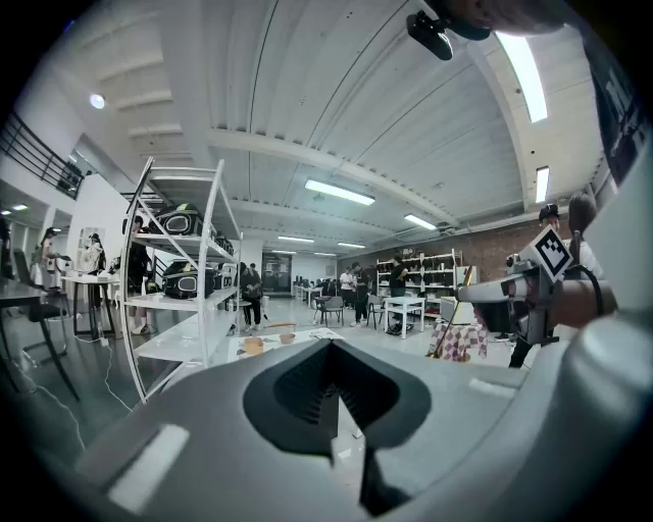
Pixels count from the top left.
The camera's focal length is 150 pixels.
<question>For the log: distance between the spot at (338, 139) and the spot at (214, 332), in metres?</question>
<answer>~2.56 metres</answer>
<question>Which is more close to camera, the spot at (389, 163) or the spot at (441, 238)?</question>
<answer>The spot at (389, 163)</answer>
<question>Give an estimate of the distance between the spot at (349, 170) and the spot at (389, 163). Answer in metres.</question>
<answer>~0.63 metres</answer>
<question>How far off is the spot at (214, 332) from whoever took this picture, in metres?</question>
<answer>~1.25 metres</answer>
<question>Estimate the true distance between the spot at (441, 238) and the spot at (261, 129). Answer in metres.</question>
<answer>~5.03 metres</answer>
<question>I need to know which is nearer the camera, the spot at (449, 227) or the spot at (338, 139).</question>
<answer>The spot at (338, 139)</answer>
